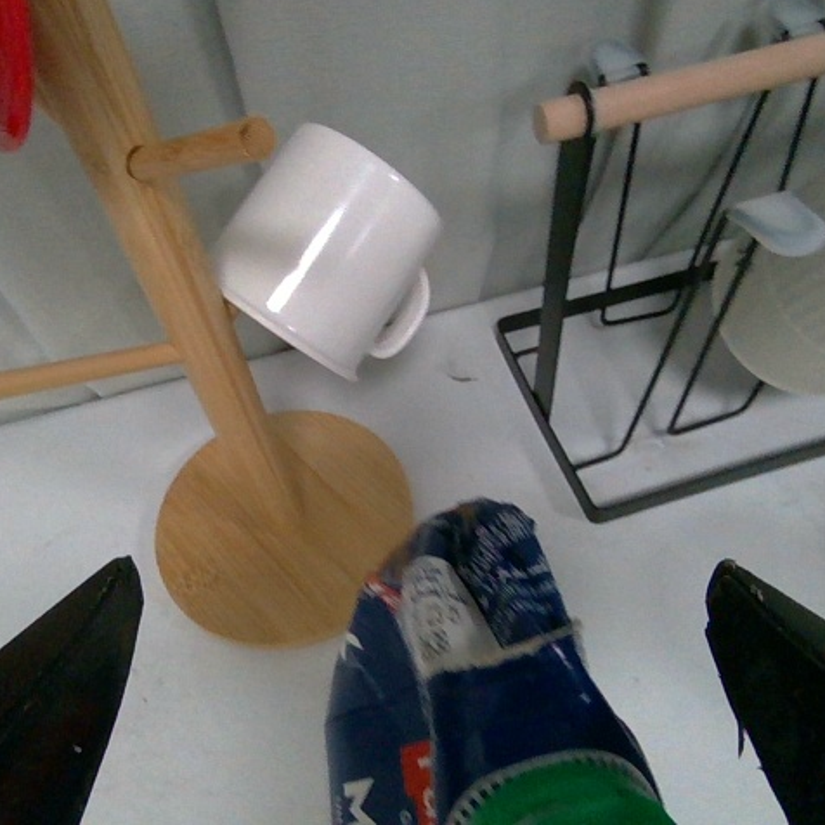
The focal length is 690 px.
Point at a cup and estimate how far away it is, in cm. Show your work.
Location: (321, 252)
Edges: (280, 337), (396, 170)
Size in pixels = √((396 − 280)² + (337 − 170)²) = 203 px
Real size ≈ 6.6 cm
Depth = focal length × real size ÷ size in pixels = 690 × 6.6 ÷ 203 = 22.4 cm
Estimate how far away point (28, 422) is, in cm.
41.1
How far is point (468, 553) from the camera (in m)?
0.11
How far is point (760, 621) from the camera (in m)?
0.09
